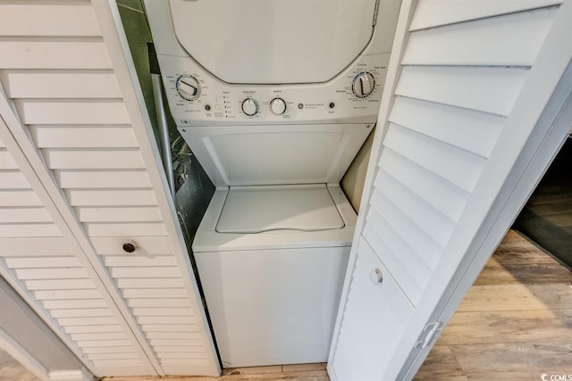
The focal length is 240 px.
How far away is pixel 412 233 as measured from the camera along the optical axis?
583 mm

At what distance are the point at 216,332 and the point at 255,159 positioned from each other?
0.89 meters

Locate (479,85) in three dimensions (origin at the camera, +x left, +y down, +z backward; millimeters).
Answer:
(-318, -173, -399)

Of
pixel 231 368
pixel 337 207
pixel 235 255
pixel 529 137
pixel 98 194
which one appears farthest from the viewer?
pixel 231 368

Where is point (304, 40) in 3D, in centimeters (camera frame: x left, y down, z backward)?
(-5, -44, -72)

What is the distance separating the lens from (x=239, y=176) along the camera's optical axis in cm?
118

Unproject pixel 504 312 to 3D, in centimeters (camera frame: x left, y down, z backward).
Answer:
(-155, 87, -172)

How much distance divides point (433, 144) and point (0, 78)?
3.22 ft

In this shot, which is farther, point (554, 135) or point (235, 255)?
point (235, 255)

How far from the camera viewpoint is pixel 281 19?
0.68 m

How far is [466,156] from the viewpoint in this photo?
1.43ft

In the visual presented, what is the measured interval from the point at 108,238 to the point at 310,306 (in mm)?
857

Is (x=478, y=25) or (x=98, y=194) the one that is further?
(x=98, y=194)

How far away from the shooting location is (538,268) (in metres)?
2.09

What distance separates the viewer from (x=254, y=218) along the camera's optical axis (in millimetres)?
1033

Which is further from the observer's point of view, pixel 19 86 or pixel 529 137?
pixel 19 86

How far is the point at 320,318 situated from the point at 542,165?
1.06 m

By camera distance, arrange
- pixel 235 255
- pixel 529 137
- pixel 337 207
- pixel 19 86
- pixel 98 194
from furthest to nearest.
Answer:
pixel 337 207
pixel 235 255
pixel 98 194
pixel 19 86
pixel 529 137

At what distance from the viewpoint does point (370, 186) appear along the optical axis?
76cm

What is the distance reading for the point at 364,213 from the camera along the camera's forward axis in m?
0.80

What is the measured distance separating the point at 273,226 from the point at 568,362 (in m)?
1.98

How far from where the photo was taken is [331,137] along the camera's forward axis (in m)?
0.97

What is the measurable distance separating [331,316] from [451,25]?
1.17 m
